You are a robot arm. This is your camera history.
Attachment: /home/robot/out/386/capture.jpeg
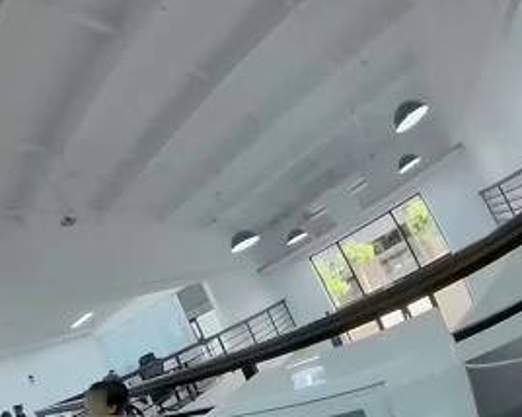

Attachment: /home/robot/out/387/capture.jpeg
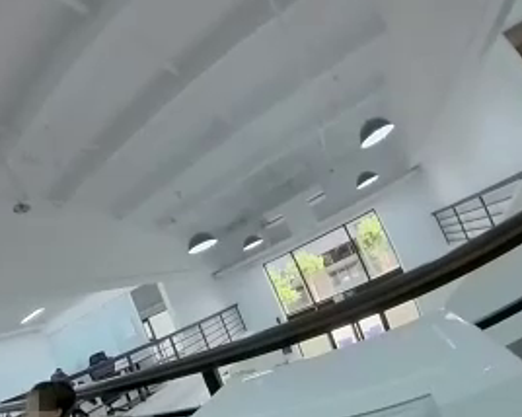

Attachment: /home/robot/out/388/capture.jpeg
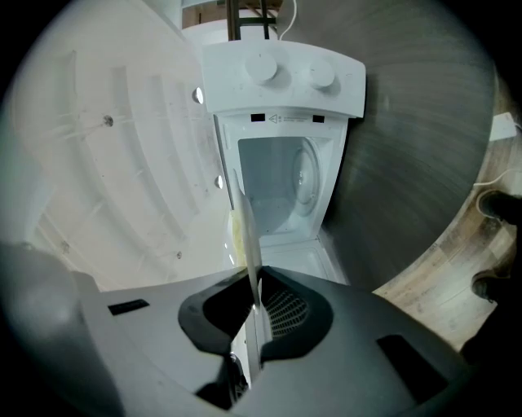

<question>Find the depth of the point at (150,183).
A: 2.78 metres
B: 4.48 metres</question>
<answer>A: 2.78 metres</answer>
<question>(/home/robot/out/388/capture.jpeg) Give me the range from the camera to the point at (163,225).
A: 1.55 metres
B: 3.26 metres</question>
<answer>B: 3.26 metres</answer>
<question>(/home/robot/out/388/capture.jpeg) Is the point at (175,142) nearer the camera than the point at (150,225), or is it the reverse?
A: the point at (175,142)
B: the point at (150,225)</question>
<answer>B: the point at (150,225)</answer>
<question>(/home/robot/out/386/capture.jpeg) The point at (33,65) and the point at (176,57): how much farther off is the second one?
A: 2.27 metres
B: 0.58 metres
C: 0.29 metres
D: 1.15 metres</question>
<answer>D: 1.15 metres</answer>
